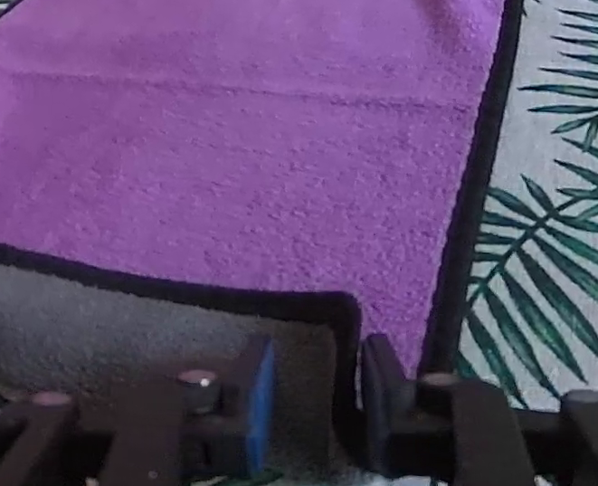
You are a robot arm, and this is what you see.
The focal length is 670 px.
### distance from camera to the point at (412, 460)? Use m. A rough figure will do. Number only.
0.09

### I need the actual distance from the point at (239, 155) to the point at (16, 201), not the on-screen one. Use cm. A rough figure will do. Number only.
9

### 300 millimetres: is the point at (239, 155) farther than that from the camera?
No

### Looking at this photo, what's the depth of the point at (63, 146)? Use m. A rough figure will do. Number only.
0.25

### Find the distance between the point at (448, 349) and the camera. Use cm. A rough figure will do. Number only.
17

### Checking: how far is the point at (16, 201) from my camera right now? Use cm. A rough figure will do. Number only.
24

